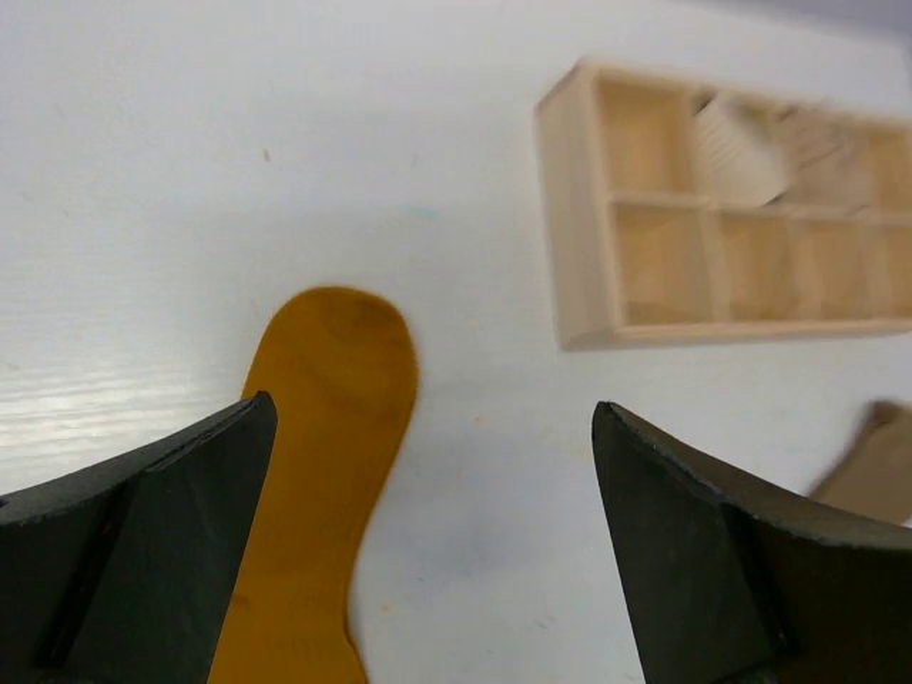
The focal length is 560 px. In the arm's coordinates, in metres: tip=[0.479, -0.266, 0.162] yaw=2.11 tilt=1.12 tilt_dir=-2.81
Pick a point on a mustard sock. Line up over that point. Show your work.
Mustard sock: at (337, 366)
Spot straight below the gripper: (337, 429)
Gap right in the picture ≈ -0.003 m
Gap up in the picture ≈ 0.030 m
Picture right, in the arm's axes = (cos(yaw), sin(yaw)) = (cos(2.11), sin(2.11)) = (-0.513, 0.858)
Picture up, in the arm's axes = (-sin(yaw), cos(yaw)) = (-0.858, -0.513)
Move = gap right × picture right + gap up × picture up = -0.003 × (-0.513, 0.858) + 0.030 × (-0.858, -0.513) = (-0.024, -0.018) m
Target = tip + move = (0.479, -0.266) + (-0.024, -0.018) = (0.455, -0.284) m
Distance to move = √((-0.024)² + (-0.018)²) = 0.030 m
Already lined up (within 0.02 m)? 0.030 ≥ 0.02, so no
